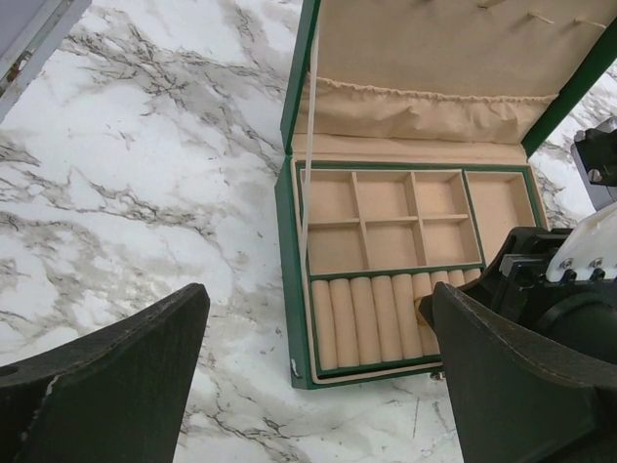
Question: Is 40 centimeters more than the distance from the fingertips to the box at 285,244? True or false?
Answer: True

